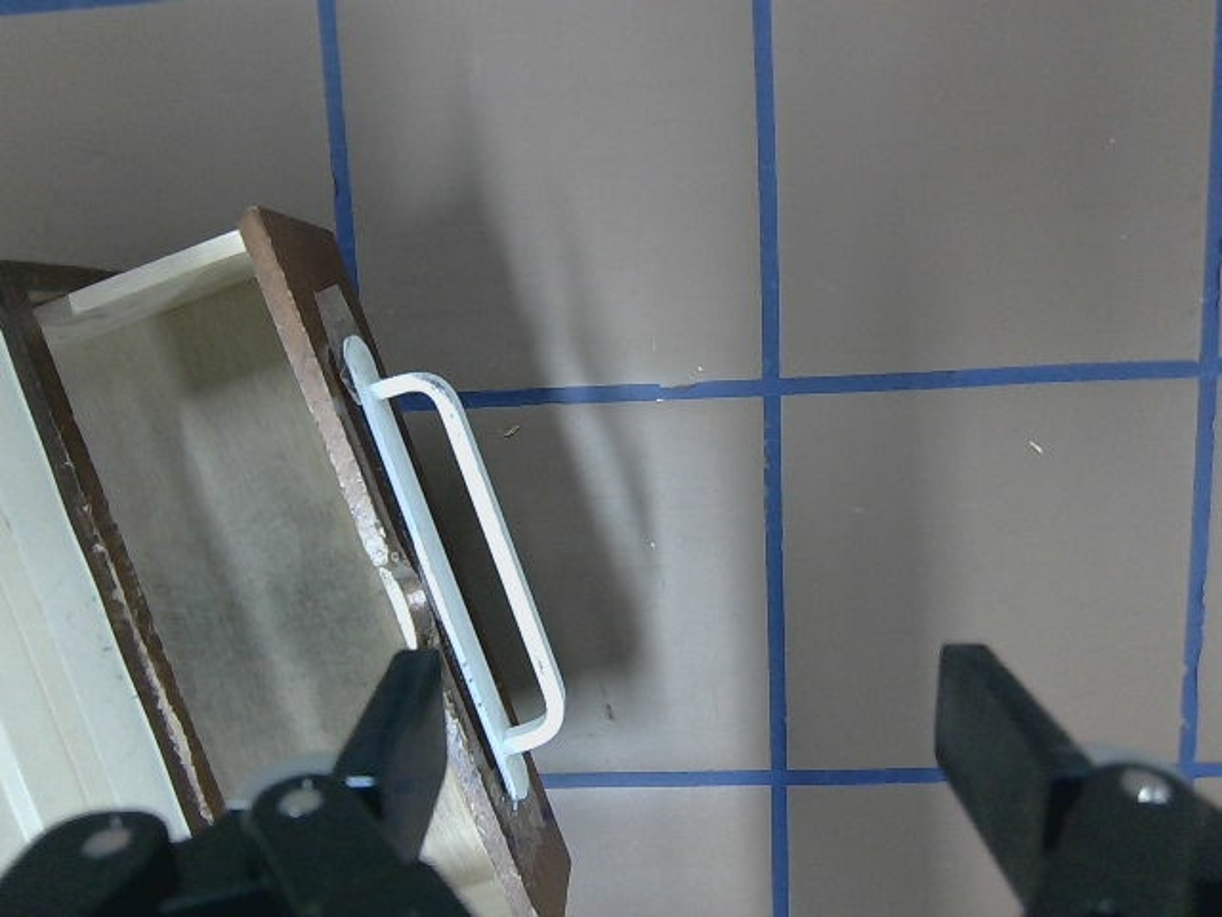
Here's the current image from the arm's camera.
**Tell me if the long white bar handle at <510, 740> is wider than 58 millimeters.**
No

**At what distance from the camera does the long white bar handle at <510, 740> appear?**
Around 383 millimeters

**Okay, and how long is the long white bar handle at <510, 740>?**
Around 168 millimeters

